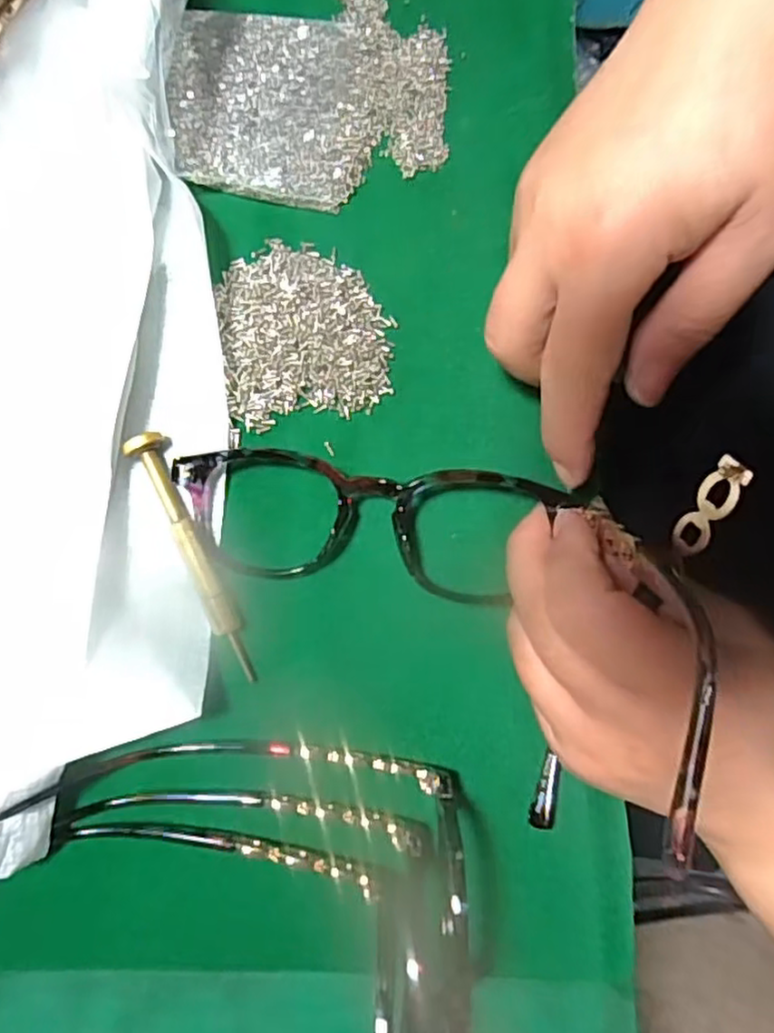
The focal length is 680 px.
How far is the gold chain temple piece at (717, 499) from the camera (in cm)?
19.2
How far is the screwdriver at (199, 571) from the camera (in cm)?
24.4
